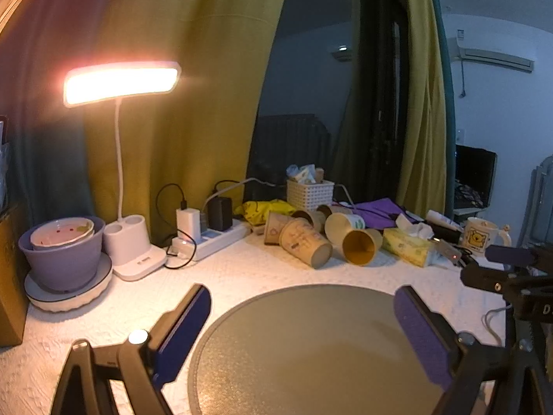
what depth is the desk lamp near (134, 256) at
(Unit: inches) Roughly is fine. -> 13 inches.
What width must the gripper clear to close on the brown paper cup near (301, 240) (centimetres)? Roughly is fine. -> 6 centimetres.
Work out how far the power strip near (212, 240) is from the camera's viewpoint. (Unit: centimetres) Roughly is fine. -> 44 centimetres.
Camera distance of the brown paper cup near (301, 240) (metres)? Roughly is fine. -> 0.43 metres.
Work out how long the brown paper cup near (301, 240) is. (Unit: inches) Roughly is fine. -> 4 inches.
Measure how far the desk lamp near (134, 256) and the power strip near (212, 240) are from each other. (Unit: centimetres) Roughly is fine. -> 16 centimetres.
